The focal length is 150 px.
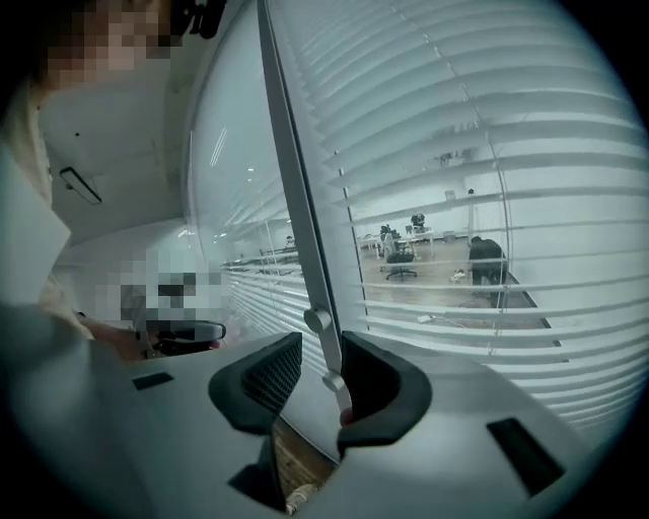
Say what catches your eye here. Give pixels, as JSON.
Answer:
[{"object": "slats", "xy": [486, 203]}, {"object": "post", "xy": [293, 203]}]

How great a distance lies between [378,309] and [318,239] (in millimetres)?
98

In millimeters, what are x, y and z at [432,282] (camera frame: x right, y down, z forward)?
(93, 22, 116)

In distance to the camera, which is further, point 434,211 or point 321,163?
point 321,163

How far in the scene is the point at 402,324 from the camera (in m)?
0.138

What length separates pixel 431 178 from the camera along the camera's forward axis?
9.5cm

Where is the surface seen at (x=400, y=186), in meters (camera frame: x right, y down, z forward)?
(0.062, -0.058, 0.111)

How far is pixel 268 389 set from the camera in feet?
0.203

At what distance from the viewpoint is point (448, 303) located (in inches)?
4.24

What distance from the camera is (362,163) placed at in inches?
4.87

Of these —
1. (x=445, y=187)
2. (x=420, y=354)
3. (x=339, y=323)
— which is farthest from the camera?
(x=339, y=323)

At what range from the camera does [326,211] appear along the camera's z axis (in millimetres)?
154

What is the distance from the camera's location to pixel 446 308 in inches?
4.28

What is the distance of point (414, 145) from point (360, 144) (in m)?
0.048

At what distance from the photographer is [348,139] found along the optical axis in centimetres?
12.3

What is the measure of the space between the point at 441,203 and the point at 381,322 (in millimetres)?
129

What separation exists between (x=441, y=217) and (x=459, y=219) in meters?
0.014
